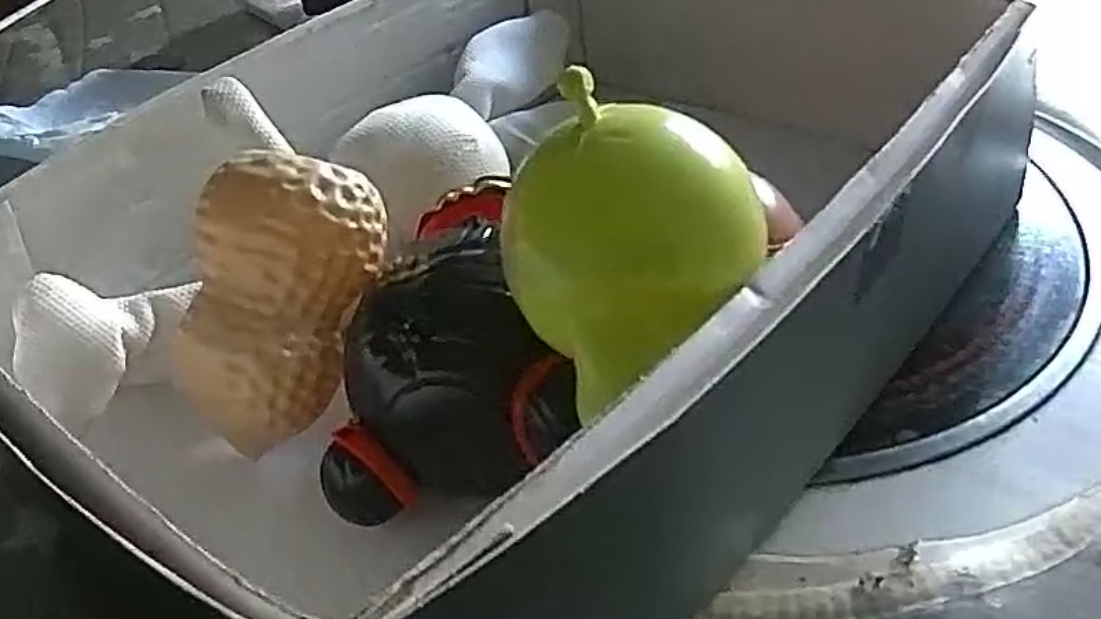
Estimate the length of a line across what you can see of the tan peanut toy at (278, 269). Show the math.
Physical size ~ 6.7 cm
Edge pixels: (223, 438), (316, 158)
Apparent size = sqrt((316 - 223)**2 + (438 - 158)**2) = 295 px
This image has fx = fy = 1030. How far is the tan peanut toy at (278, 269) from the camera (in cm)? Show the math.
Distance from the camera = focal length * physical size / apparent size = 1030 * 6.7 / 295 = 23.4 cm
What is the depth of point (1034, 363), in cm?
23.4
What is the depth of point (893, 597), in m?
0.191
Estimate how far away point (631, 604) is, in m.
0.166
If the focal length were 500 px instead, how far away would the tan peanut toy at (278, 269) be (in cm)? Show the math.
Distance from the camera = focal length * physical size / apparent size = 500 * 6.7 / 295 = 11.4 cm
